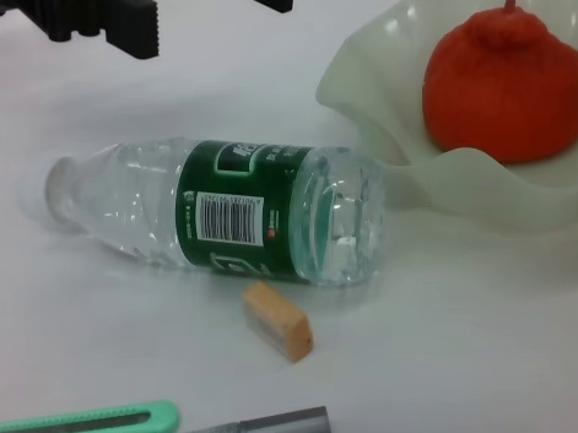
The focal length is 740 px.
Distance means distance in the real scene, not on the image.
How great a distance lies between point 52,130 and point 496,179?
1.032 ft

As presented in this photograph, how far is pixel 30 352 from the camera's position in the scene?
1.099ft

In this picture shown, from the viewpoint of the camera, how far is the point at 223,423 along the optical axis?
0.939ft

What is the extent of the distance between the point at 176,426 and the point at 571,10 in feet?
1.069

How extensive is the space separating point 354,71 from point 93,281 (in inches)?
6.76

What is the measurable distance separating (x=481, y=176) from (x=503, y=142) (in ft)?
0.260

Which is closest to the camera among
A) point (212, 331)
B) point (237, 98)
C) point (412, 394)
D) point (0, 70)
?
point (412, 394)

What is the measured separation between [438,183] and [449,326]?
0.065 meters

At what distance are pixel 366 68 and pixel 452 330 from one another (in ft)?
0.545

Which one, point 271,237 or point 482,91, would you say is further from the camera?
point 482,91

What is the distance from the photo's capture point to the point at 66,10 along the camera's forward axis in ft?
0.979

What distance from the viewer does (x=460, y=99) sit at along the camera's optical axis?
0.376 m

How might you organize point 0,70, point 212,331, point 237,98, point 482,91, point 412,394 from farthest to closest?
1. point 0,70
2. point 237,98
3. point 482,91
4. point 212,331
5. point 412,394

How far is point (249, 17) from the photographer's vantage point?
0.607 m

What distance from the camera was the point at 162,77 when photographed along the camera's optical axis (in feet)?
1.770

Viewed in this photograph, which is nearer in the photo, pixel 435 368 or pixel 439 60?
pixel 435 368

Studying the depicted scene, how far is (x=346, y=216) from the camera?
0.313m

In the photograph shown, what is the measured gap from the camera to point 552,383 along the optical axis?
0.277 m

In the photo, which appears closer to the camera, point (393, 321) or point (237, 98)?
point (393, 321)

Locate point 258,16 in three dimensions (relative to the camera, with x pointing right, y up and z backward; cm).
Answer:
(-2.4, 16.1, -60.7)

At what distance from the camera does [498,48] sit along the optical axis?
1.203ft

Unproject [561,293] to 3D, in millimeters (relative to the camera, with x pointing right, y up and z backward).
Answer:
(116, -33, -314)

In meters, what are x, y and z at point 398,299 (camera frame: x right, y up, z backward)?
(0.048, -0.037, -0.326)
